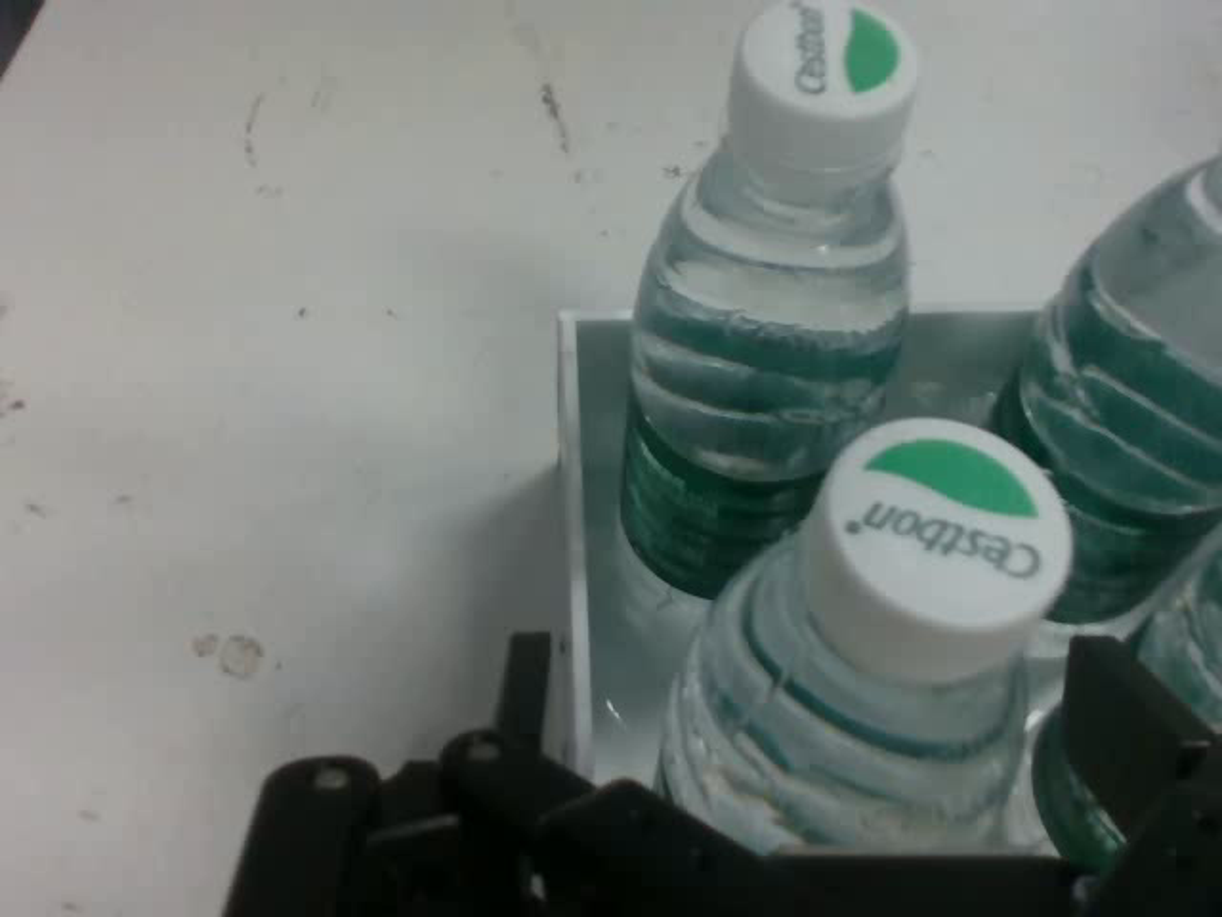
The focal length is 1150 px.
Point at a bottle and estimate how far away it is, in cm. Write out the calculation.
Location: (774, 285)
Edge pixels: (638, 293), (898, 345)
Span in the image = √((898 − 638)² + (345 − 293)²) = 265 px
True span ≈ 5.7 cm
Distance from the camera = focal length × true span ÷ span in the image = 1150 × 5.7 ÷ 265 = 24.7 cm
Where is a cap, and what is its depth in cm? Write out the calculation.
Location: (936, 530)
Edge pixels: (874, 672), (992, 436)
Span in the image = √((992 − 874)² + (672 − 436)²) = 264 px
True span ≈ 3.7 cm
Distance from the camera = focal length × true span ÷ span in the image = 1150 × 3.7 ÷ 264 = 16.1 cm
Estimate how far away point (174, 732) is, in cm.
32.7
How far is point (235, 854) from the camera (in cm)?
31.0
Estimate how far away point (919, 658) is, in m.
0.157
